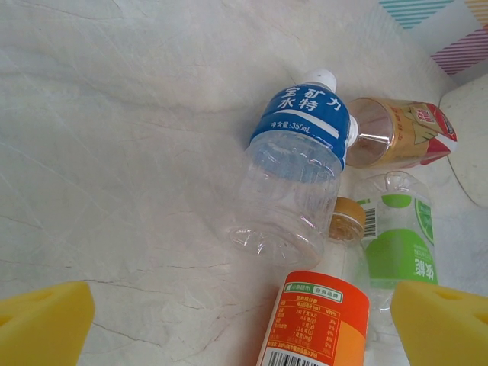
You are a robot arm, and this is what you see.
Query: How far must I translate sideways so my jaws align with the blue-labelled bottle at pixel (284, 203)? Answer in centimetres. Format: JSON Use signs: + is right.
Result: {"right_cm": 2.4}
Query: Along the approach direction, how far is the gold cap past the fingertips? Answer in centimetres. Format: JSON
Result: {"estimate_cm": 12.7}
Query: alignment move for the orange-label bottle at pixel (317, 328)? Answer in centimetres. Format: JSON Positive means right and down.
Result: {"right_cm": 4.2, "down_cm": 7.0}
Query: Robot, how far forward along the approach axis is the orange-label bottle at pixel (317, 328) from your fingertips? Answer in centimetres. Format: JSON
Result: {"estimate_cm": 4.3}
